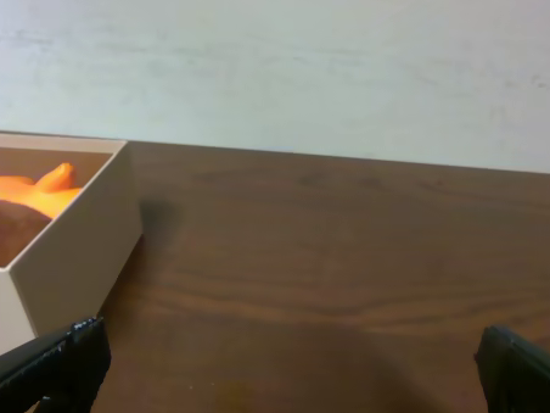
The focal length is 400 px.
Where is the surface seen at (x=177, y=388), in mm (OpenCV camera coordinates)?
(-66, 123, 269)

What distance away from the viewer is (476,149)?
0.587 meters

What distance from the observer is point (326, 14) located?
518 millimetres

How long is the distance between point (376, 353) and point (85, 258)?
9.01 inches

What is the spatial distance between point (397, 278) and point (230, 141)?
357mm

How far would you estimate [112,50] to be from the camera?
571 mm

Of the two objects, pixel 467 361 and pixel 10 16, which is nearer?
pixel 467 361

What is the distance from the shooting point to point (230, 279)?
364 mm

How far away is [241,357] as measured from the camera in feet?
0.953

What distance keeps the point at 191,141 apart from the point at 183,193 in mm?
160

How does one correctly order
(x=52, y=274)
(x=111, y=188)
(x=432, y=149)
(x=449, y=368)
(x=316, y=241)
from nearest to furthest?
1. (x=52, y=274)
2. (x=449, y=368)
3. (x=111, y=188)
4. (x=316, y=241)
5. (x=432, y=149)

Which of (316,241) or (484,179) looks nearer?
(316,241)

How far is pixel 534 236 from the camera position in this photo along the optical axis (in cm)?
43.9

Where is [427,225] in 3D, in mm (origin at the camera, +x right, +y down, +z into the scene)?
(178, 23, 452)

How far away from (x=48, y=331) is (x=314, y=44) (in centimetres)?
46.0

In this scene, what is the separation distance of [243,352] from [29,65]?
0.557 m

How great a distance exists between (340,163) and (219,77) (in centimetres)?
21.7

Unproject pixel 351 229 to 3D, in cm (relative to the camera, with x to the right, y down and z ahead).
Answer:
(8.6, 2.6, 43.9)

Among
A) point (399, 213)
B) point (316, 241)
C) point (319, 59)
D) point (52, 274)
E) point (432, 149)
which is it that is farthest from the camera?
point (432, 149)

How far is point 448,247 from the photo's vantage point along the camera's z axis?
41.5 cm

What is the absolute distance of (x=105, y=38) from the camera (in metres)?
0.565

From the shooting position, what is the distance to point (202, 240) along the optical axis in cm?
41.3

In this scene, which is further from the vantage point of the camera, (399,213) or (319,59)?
(319,59)
